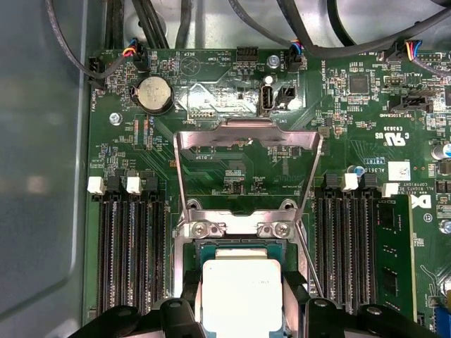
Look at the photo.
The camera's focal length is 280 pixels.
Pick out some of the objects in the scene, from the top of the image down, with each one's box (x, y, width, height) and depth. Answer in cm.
1. black cable: [228, 0, 64, 46]; 12.3 cm
2. black cable: [276, 0, 175, 59]; 12.8 cm
3. black cable: [45, 0, 81, 79]; 13.1 cm
4. black cable: [175, 0, 17, 49]; 18.5 cm
5. black cable: [142, 0, 27, 49]; 18.1 cm
6. black cable: [326, 0, 30, 46]; 17.4 cm
7. black cable: [132, 0, 26, 49]; 18.0 cm
8. green motherboard: [84, 50, 367, 280]; 15.4 cm
9. silver screw: [267, 55, 13, 14]; 16.8 cm
10. silver screw: [109, 113, 14, 13]; 16.5 cm
11. metal CPU socket bracket: [173, 118, 150, 178]; 15.4 cm
12. black RAM slot: [315, 198, 12, 94]; 15.9 cm
13. black RAM slot: [341, 198, 11, 115]; 15.8 cm
14. black RAM slot: [151, 201, 15, 103]; 16.0 cm
15. black RAM slot: [120, 201, 12, 105]; 15.8 cm
16. silver screw: [440, 220, 11, 14]; 16.0 cm
17. silver screw: [192, 222, 16, 15]; 15.6 cm
18. silver screw: [275, 223, 15, 14]; 15.5 cm
19. silver screw: [314, 299, 14, 8]; 10.5 cm
20. silver screw: [366, 306, 16, 9]; 9.9 cm

